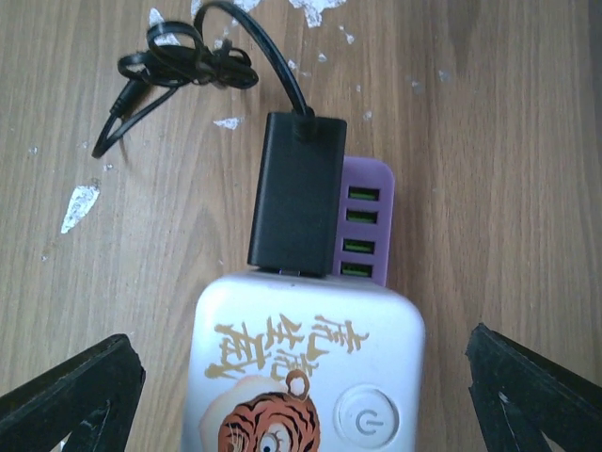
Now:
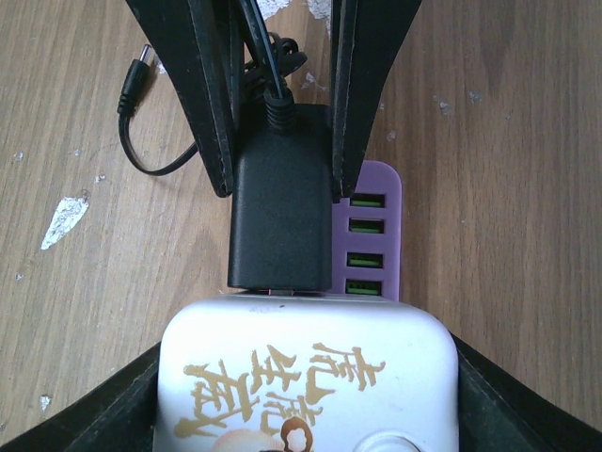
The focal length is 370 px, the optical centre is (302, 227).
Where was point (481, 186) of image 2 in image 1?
[450, 158]
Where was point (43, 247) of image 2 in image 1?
[63, 231]
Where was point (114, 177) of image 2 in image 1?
[120, 166]
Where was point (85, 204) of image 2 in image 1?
[96, 191]
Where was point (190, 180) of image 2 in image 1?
[188, 165]
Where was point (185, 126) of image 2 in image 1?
[181, 116]
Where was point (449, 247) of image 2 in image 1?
[421, 213]
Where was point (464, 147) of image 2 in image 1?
[434, 122]
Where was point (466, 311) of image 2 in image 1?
[437, 269]
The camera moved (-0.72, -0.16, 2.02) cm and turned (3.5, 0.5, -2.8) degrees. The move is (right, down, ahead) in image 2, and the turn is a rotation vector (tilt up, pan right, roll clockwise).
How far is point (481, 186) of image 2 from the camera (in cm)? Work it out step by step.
Same point in image 1: (450, 158)
Lens distortion: small
Without the rotation = (450, 158) rotated by (-3.5, -0.5, 2.8) degrees = (448, 188)
Parallax in x = 448 - 481 = -33 px
Pixels from centre = 448 - 302 = 146 px
Depth = (focal length * move right - pixels from centre * move ahead) / parallax = (370 * (-0.72) - 146 * 2.02) / (-33) = (-266.4 - 294.92) / (-33) = -561.32 / (-33) = 17.0 cm
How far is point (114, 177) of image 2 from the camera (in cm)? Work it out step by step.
Same point in image 1: (120, 166)
Lens distortion: small
Without the rotation = (120, 166) rotated by (-3.5, -0.5, 2.8) degrees = (120, 180)
Parallax in x = 120 - 114 = 6 px, too small to triangulate
Depth: about 17.0 cm
